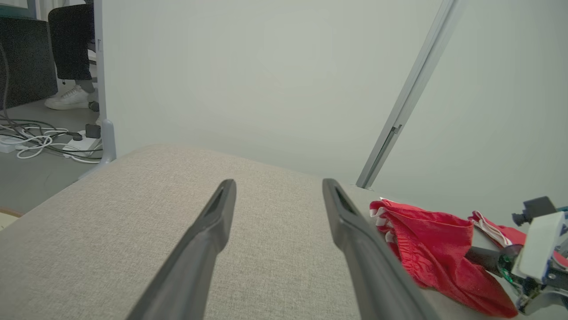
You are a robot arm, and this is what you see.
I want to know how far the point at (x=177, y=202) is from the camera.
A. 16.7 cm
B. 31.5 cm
B.
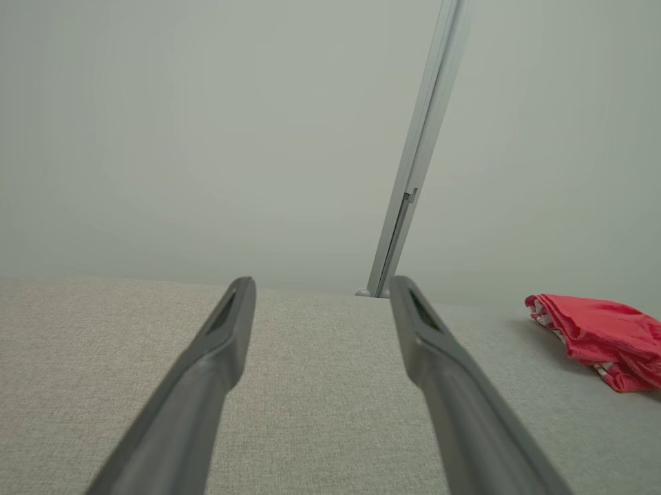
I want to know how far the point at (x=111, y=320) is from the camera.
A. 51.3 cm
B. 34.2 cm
B.
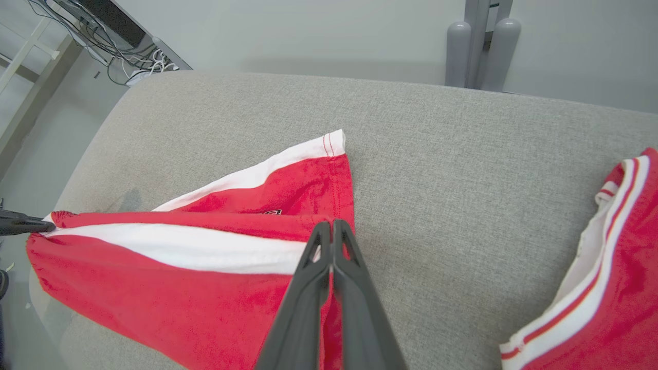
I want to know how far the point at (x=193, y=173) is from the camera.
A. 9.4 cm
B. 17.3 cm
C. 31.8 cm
C.
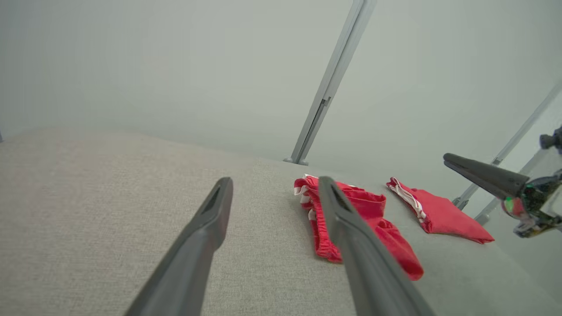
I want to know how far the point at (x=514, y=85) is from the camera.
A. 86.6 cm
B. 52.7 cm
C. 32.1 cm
A.
